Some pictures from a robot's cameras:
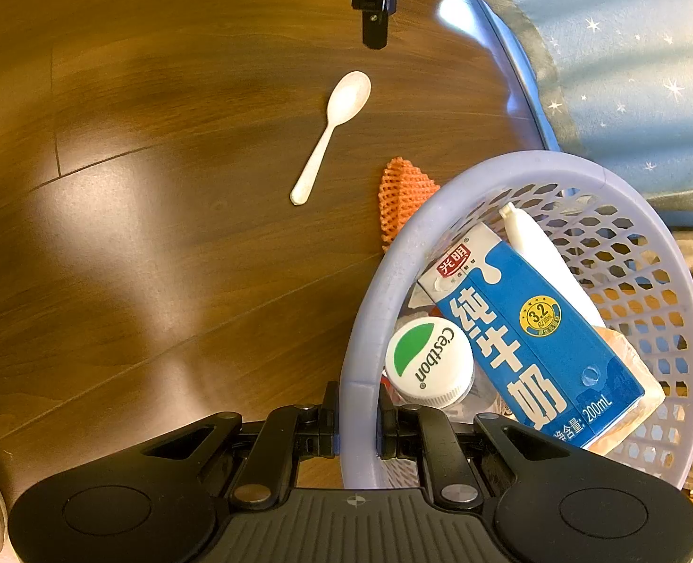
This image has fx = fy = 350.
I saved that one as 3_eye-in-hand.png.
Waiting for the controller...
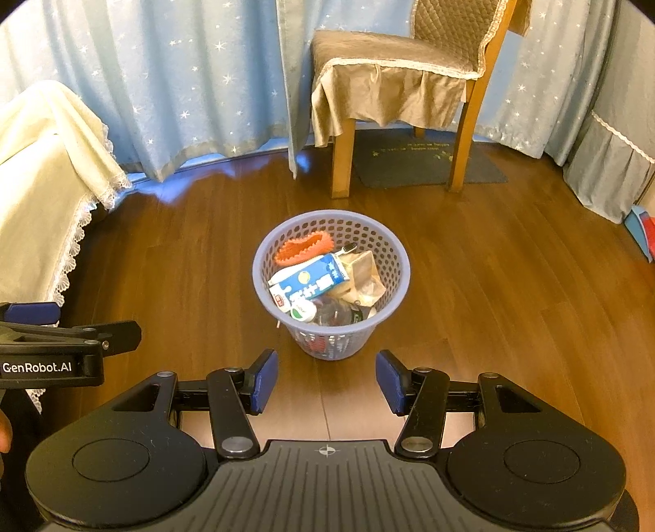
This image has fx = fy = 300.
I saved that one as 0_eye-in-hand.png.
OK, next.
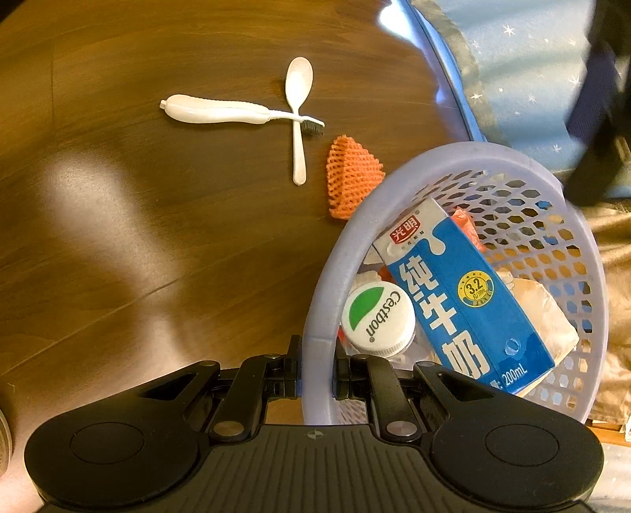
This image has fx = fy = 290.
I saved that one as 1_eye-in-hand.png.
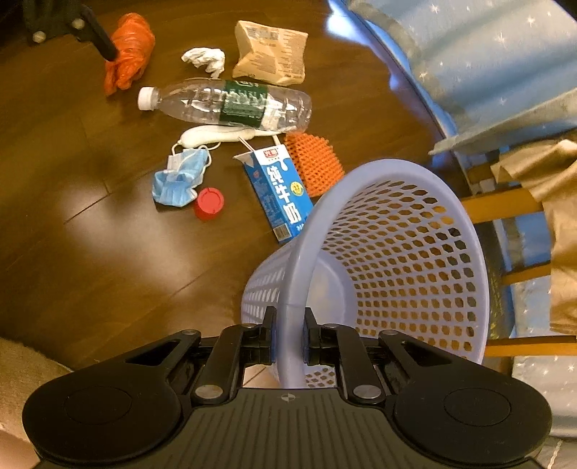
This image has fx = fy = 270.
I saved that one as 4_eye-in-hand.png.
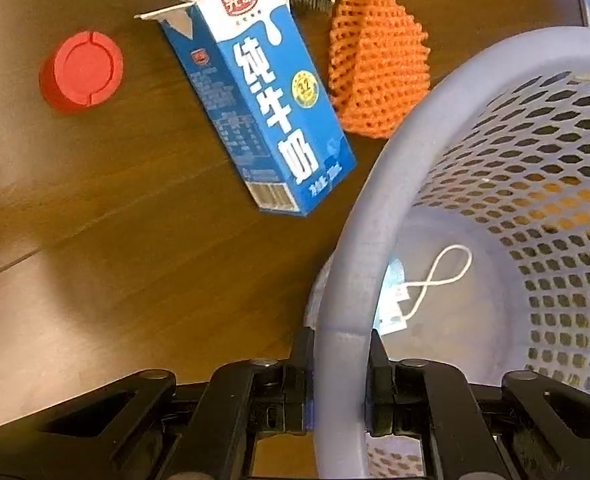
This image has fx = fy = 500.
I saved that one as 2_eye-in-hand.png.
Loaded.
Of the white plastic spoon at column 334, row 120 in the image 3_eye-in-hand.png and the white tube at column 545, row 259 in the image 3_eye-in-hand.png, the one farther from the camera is the white plastic spoon.
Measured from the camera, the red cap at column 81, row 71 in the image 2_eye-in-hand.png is 18 centimetres away.
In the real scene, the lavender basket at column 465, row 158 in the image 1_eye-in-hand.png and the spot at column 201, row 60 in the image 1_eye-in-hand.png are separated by 27 centimetres, point to point.
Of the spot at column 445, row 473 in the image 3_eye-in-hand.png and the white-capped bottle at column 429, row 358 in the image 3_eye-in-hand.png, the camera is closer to the spot at column 445, row 473 in the image 3_eye-in-hand.png.
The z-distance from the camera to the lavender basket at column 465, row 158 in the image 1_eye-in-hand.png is 11 centimetres.
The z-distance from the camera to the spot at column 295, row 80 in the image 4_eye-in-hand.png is 37 centimetres.
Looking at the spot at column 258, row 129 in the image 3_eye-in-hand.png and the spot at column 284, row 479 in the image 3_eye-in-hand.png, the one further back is the spot at column 258, row 129 in the image 3_eye-in-hand.png.
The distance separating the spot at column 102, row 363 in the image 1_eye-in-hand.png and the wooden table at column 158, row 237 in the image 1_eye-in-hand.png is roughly 11 centimetres.
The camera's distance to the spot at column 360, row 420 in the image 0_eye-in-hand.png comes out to 53 centimetres.
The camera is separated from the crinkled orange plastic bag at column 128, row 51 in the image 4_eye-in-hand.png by 23 centimetres.
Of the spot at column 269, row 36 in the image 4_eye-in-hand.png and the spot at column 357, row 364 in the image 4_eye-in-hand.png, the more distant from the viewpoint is the spot at column 269, row 36 in the image 4_eye-in-hand.png.
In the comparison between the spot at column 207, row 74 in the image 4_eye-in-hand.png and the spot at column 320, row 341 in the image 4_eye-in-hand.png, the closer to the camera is the spot at column 320, row 341 in the image 4_eye-in-hand.png.
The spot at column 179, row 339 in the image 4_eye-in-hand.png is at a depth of 8 centimetres.
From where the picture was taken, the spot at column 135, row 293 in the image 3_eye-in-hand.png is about 20 centimetres away.
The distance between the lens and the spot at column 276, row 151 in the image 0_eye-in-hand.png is 103 centimetres.
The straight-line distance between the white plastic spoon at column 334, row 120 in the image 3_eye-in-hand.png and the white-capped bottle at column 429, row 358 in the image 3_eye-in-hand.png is 26 centimetres.
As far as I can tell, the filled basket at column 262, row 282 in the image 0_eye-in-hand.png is 46 centimetres from the camera.
